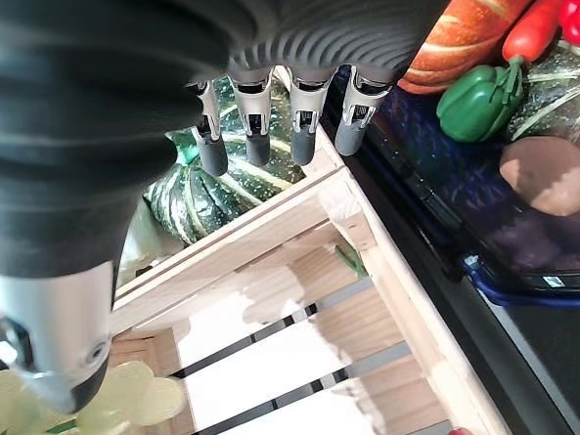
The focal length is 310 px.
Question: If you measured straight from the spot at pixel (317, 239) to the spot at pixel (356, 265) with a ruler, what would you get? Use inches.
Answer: about 2.0in

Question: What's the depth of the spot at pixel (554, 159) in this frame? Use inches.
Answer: about 12.5in

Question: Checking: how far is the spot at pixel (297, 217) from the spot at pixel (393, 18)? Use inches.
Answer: about 7.5in

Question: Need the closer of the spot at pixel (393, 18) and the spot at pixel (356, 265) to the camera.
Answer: the spot at pixel (393, 18)

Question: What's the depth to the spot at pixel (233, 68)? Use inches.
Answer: about 4.0in

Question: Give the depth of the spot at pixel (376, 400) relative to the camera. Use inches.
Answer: about 11.9in

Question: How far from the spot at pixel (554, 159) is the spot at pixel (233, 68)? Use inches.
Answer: about 13.9in

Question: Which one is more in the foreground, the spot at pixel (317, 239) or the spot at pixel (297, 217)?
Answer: the spot at pixel (297, 217)

